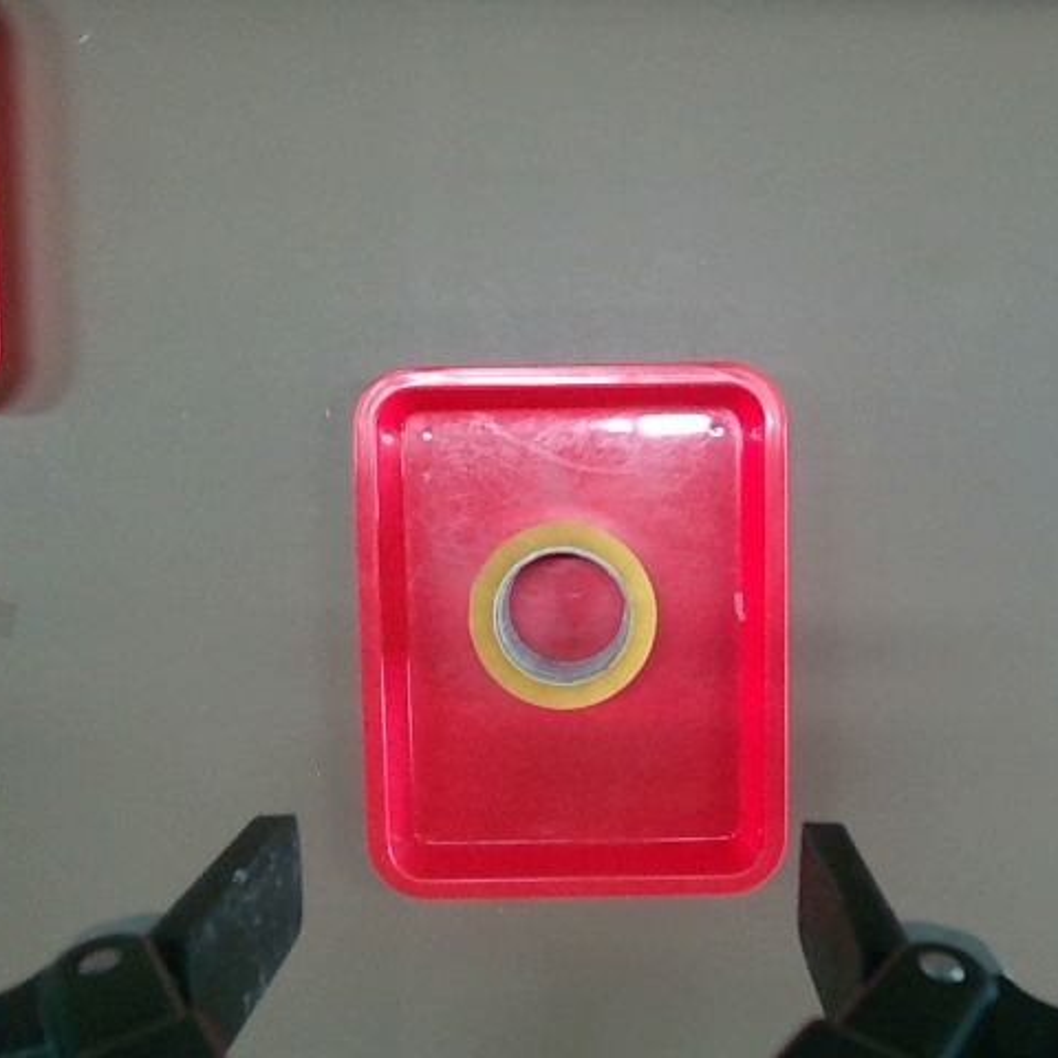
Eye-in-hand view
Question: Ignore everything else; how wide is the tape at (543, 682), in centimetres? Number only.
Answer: 11.0

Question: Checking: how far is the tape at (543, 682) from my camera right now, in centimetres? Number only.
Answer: 51.2

